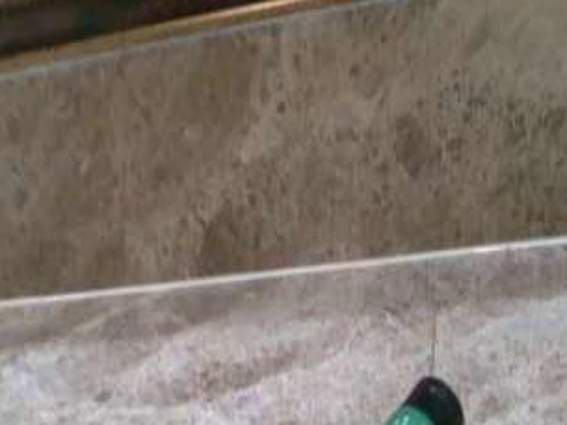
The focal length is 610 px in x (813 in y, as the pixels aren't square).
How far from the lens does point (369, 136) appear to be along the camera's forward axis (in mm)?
369

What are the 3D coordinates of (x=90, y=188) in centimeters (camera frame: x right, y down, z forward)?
(-12.9, -1.2, 40.1)

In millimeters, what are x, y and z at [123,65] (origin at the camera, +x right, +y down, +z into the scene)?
(-99, -67, 374)

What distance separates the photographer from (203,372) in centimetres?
33.3

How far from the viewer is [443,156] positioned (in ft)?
1.20

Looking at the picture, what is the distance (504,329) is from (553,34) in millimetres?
126

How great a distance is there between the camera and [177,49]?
36.7 cm

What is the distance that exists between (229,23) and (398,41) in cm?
9.8

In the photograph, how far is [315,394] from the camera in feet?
0.99

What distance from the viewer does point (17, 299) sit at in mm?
432

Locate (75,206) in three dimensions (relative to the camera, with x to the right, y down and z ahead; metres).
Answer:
(-0.141, -0.002, 0.405)

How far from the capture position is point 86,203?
1.325 feet

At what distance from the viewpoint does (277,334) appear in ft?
1.14

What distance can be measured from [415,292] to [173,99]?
6.76 inches

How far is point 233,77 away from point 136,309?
13.2 centimetres

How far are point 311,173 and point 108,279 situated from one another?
0.15 m

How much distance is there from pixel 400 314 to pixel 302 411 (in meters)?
0.08

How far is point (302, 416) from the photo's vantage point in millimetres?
292
